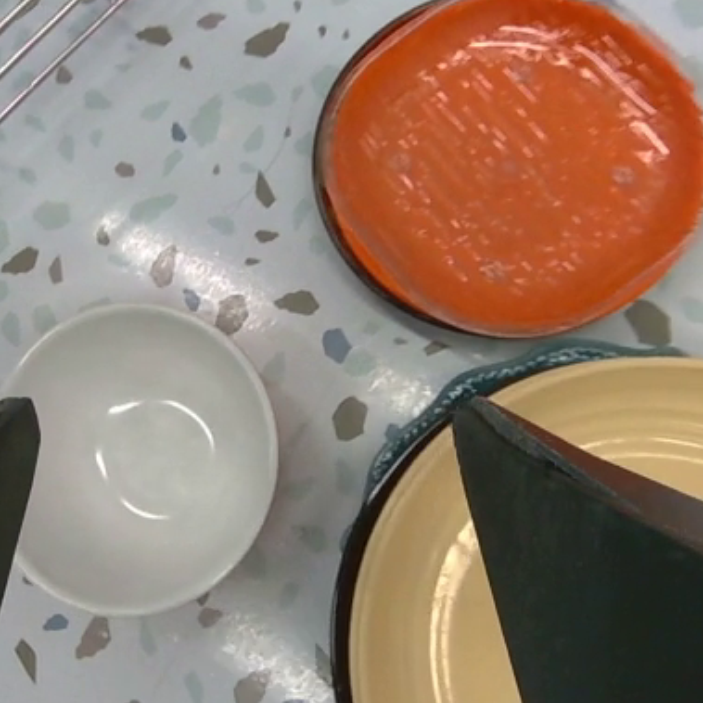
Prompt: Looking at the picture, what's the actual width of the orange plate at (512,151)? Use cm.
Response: 15.3 centimeters.

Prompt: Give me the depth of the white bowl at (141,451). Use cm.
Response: 32.9 centimeters.

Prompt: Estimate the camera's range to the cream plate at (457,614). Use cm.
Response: 24.8 centimeters.

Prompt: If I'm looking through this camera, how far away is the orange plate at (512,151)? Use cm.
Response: 30.6 centimeters.

